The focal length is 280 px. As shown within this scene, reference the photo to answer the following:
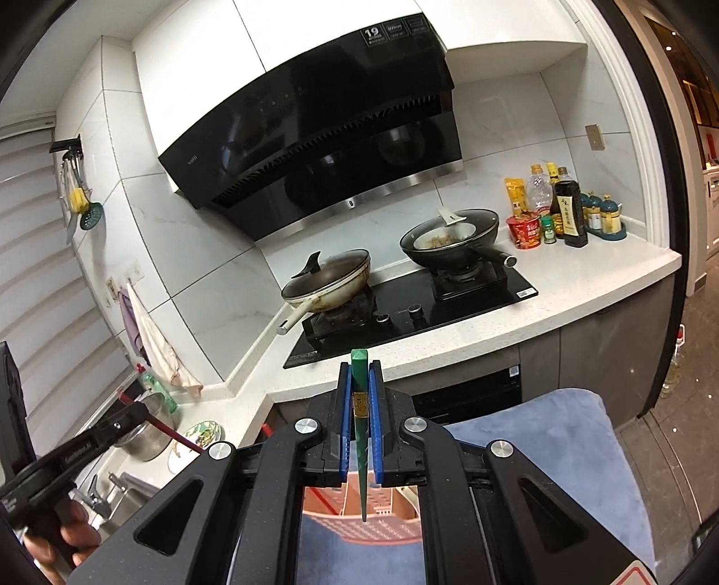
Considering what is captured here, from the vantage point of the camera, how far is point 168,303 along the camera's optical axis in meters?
0.652

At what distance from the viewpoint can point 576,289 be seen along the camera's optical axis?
0.548m

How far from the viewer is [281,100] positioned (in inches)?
22.38

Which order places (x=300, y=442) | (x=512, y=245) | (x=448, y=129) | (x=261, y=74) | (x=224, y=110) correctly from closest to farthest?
(x=300, y=442), (x=261, y=74), (x=224, y=110), (x=448, y=129), (x=512, y=245)

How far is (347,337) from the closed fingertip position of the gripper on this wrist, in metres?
0.697

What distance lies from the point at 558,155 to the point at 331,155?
92.4 centimetres

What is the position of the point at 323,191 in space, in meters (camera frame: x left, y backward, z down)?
(0.136, -0.932, -0.396)

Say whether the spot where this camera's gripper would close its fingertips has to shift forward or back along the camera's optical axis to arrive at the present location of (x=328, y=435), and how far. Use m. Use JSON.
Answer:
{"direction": "back", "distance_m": 0.053}

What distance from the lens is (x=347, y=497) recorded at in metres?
0.318

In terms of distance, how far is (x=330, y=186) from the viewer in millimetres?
918

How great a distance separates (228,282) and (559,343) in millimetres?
1042

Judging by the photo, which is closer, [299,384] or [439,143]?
[299,384]

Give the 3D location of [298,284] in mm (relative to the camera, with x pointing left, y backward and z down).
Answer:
(207, -896, -58)

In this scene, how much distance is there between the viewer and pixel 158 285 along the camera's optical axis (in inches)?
24.91

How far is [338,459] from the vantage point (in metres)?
0.067

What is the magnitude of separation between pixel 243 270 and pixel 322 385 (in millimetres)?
600

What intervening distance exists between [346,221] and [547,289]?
2.536ft

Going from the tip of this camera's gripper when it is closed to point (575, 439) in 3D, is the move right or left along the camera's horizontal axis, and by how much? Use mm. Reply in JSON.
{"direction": "right", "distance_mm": 343}

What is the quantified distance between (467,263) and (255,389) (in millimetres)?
722

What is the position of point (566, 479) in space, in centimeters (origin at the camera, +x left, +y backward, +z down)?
(-30.2, -26.1, 26.1)

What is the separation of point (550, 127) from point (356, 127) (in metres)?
0.817

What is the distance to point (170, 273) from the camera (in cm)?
66.4

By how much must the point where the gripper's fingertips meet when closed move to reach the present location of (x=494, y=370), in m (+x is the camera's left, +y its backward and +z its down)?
(-0.324, -0.484, 0.129)

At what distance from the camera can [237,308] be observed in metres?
0.924

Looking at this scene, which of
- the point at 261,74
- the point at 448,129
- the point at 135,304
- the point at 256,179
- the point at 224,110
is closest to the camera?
the point at 261,74

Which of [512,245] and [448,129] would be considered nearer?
[448,129]
